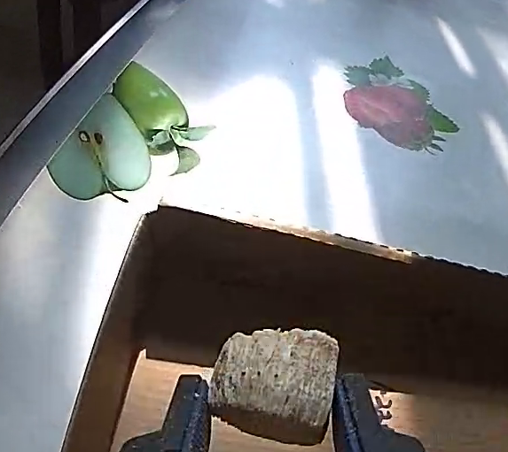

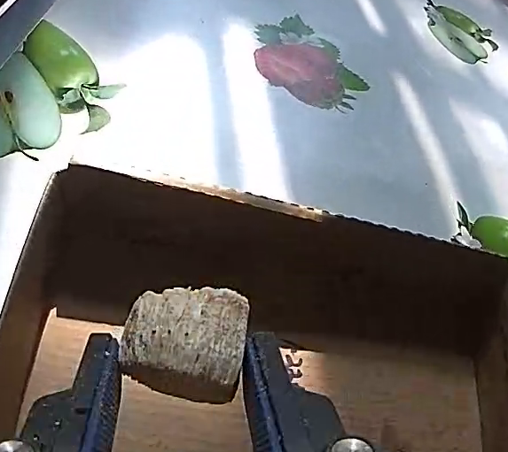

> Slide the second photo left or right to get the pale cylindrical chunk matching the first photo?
Right.
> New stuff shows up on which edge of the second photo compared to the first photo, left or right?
Right.
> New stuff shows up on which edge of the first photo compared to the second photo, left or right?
Left.
